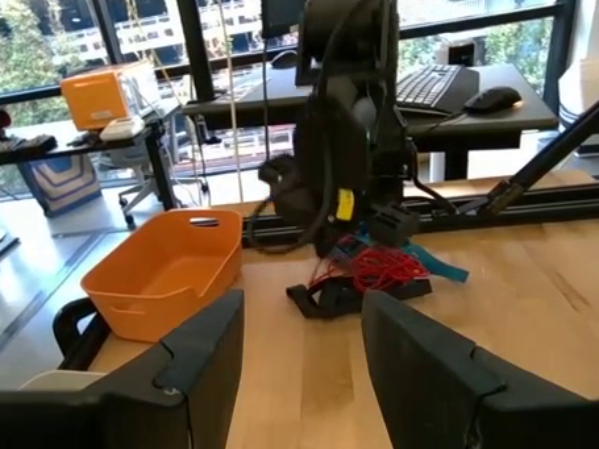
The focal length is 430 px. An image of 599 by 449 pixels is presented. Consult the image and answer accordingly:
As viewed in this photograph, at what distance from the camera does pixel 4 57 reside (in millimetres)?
3092

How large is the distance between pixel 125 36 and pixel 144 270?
3.015 metres

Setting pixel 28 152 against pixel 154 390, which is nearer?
pixel 154 390

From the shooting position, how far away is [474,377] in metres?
0.065

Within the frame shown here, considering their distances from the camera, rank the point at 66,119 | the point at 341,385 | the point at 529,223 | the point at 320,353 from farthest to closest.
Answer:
the point at 66,119 → the point at 529,223 → the point at 320,353 → the point at 341,385

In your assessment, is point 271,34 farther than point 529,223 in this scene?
Yes

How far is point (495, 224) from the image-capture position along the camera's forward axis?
60.9 centimetres

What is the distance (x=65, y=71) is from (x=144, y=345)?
338.8 centimetres

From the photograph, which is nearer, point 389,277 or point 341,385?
point 341,385

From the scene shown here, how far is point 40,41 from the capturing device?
3055 mm

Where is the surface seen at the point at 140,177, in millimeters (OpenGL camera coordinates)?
(-1274, 377, -3313)

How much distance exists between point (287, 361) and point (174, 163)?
243.3 centimetres

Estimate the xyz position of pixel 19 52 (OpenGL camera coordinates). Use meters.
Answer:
(-2.133, 1.311, -3.081)

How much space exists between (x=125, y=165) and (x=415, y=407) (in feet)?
10.515

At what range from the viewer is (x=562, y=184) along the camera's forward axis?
67.1 centimetres

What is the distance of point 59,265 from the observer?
8.270 ft

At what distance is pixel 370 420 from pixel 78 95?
2004 mm

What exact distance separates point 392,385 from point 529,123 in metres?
0.847

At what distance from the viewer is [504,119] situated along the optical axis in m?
0.825

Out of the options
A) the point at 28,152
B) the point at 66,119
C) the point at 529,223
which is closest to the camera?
the point at 529,223

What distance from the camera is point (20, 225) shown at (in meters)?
3.094

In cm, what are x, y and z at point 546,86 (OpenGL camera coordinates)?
(183.0, 102.7, -330.6)

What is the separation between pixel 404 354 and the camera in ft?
0.267
